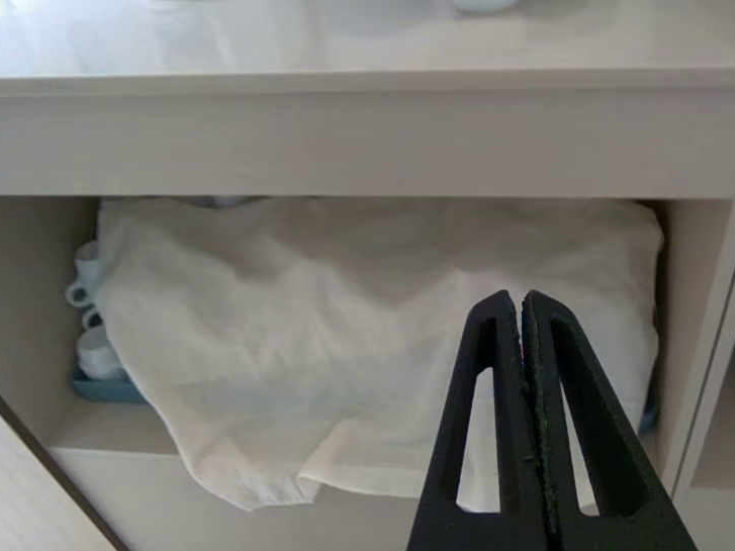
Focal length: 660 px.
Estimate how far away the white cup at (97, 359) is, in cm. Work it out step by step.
Actual span ~ 7.1 cm
Edges: (85, 332), (107, 379)
Span in pixels = sqrt((107 - 85)**2 + (379 - 332)**2) = 52 px
Distance from the camera = focal length * actual span / span in pixels = 660 * 7.1 / 52 = 90.1 cm
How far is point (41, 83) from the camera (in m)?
0.49
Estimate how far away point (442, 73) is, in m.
0.45
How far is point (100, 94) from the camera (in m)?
0.49
